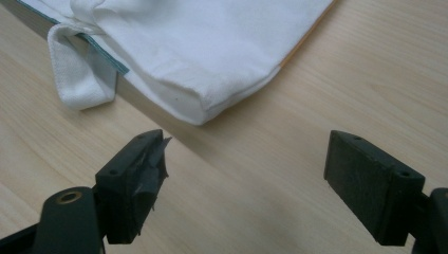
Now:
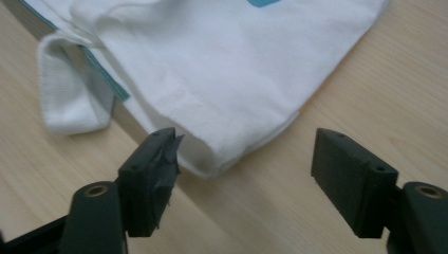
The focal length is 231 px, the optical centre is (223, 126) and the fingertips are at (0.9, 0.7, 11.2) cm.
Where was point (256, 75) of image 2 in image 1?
[239, 41]
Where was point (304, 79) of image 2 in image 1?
[283, 38]
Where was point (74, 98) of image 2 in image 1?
[82, 77]
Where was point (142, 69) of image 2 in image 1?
[137, 46]
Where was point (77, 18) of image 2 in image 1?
[77, 11]
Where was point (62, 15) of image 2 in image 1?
[65, 13]
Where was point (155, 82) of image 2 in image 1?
[150, 55]
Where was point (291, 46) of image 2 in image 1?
[268, 12]
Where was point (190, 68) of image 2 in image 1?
[181, 44]
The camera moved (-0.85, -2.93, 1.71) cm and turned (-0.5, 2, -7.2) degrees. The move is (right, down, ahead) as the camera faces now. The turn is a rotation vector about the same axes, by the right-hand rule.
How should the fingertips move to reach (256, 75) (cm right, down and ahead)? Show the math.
Match in image 1: (239, 41)
Lens distortion: small
With the camera's turn undone = (239, 41) rotated by (0.5, -2, 7.2) degrees = (242, 41)
Disparity in y = 41 − 75 = -34 px
Pixels from centre = 41 − 126 = -85 px
Depth = (focal length × move down − pixels from centre × move ahead) ÷ disparity = (231 × (-2.93) − (-85) × 1.71) ÷ (-34) = (-676.83 − (-145.35)) ÷ (-34) = -531.48 ÷ (-34) = 15.6 cm
Right of the camera = (x − centre x) × depth ÷ focal length = (256 − 223) × 15.6 ÷ 231 = 2.2 cm
Down from the camera = (y − centre y) × depth ÷ focal length = (75 − 126) × 15.6 ÷ 231 = -3.4 cm
Offset = (right, down, depth) − fingertips = (2.2, -3.4, 15.6) − (0.9, 0.7, 11.2) = (1.3, -4.1, 4.4) cm
If I closed now, would that point be between the fingertips? no
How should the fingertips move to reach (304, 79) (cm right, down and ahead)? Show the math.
Match in image 1: (283, 38)
Lens distortion: small
With the camera's turn undone = (283, 38) rotated by (0.5, -2, 7.2) degrees = (285, 44)
Disparity in y = 44 − 79 = -35 px
Pixels from centre = 44 − 126 = -82 px
Depth = (focal length × move down − pixels from centre × move ahead) ÷ disparity = (231 × (-2.93) − (-82) × 1.71) ÷ (-35) = (-676.83 − (-140.22)) ÷ (-35) = -536.61 ÷ (-35) = 15.3 cm
Right of the camera = (x − centre x) × depth ÷ focal length = (304 − 223) × 15.3 ÷ 231 = 5.4 cm
Down from the camera = (y − centre y) × depth ÷ focal length = (79 − 126) × 15.3 ÷ 231 = -3.1 cm
Offset = (right, down, depth) − fingertips = (5.4, -3.1, 15.3) − (0.9, 0.7, 11.2) = (4.5, -3.8, 4.1) cm
If I closed now, would that point be between the fingertips? no
